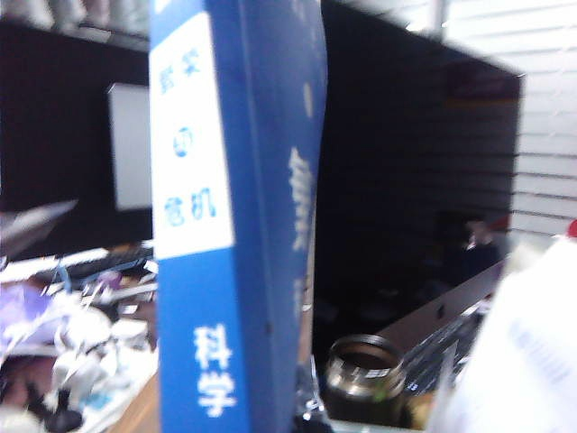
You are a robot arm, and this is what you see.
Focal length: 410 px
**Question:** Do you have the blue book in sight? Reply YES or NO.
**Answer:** YES.

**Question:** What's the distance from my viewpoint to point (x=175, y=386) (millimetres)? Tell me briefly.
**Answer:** About 63 millimeters from the camera.

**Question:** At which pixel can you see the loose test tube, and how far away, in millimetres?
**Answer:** I can't find the loose test tube in this picture.

